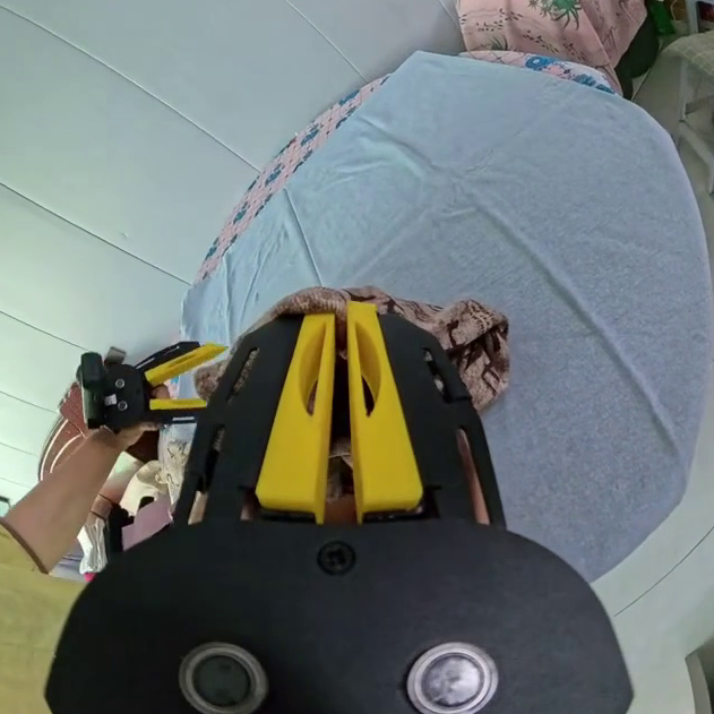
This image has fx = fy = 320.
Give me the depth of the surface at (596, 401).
0.264 metres.
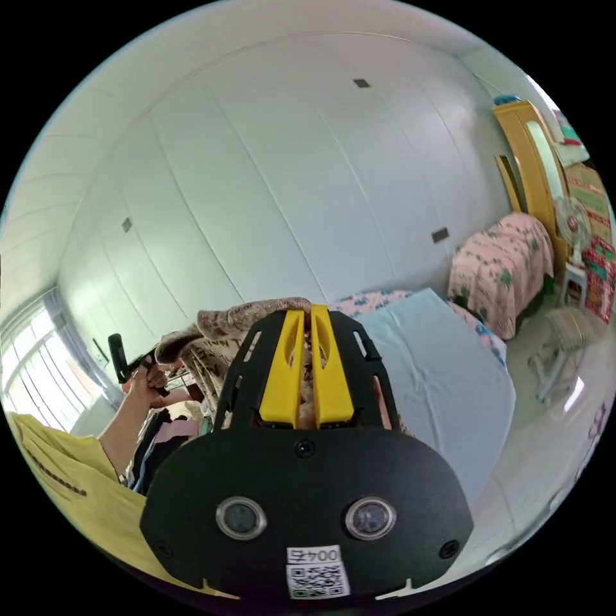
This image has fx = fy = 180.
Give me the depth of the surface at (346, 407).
0.062 metres.
